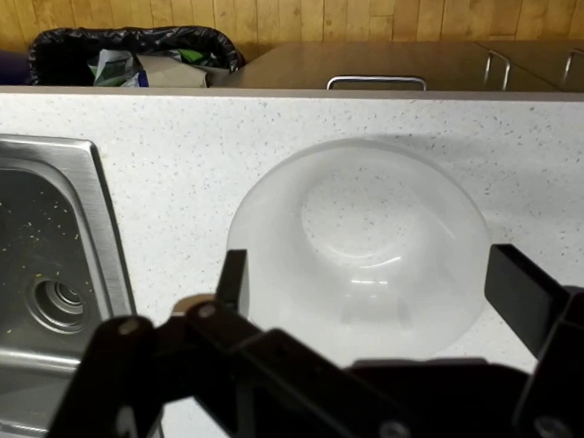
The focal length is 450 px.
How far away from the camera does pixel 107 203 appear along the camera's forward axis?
442 mm

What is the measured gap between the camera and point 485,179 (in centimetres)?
39.0

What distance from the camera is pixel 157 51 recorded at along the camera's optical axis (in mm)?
783

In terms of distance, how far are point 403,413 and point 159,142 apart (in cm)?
37.8

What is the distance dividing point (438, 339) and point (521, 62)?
0.610m

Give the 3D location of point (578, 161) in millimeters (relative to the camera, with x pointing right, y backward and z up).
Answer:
(236, -372, 47)

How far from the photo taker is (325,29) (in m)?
1.291

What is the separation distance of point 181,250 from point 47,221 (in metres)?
0.221

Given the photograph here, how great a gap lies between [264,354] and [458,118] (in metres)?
0.333

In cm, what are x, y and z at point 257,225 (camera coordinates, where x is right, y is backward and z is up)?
(-2.9, -36.8, -0.5)

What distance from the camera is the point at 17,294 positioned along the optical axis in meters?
0.652

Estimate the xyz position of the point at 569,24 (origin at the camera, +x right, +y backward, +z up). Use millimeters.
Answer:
(730, -1193, 513)

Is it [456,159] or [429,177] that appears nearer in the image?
[429,177]

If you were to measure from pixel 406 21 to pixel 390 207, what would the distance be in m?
1.039

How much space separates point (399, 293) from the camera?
41.1 centimetres

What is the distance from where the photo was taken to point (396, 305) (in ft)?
1.346

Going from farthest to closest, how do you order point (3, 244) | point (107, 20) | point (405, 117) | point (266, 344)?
point (107, 20), point (3, 244), point (405, 117), point (266, 344)

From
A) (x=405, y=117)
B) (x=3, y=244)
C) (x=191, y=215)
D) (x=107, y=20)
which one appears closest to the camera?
(x=405, y=117)

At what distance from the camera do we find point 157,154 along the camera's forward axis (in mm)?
415

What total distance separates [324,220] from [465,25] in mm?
1074

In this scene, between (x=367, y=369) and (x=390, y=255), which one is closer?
(x=367, y=369)

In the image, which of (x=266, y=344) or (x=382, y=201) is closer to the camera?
(x=266, y=344)

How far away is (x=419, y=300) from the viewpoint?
395mm
